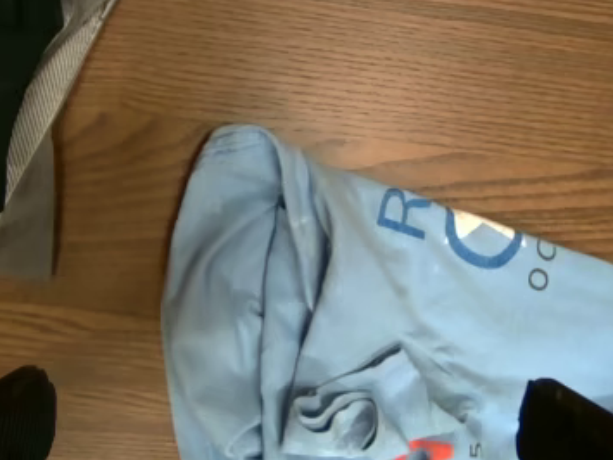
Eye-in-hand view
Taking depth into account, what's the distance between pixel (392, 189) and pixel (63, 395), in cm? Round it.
24 centimeters
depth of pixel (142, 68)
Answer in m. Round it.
0.33 meters
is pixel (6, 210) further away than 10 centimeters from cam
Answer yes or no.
yes
